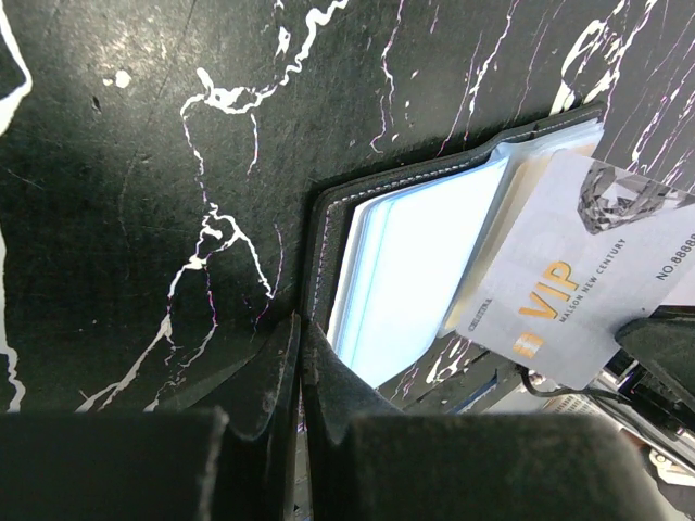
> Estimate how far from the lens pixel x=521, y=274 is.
Roughly 18 cm from the viewpoint.
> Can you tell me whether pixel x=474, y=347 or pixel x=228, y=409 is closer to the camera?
Pixel x=228, y=409 is nearer.
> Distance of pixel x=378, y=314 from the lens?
It's roughly 17 cm from the lens.
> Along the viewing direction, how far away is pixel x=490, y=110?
I'd say 16 cm.
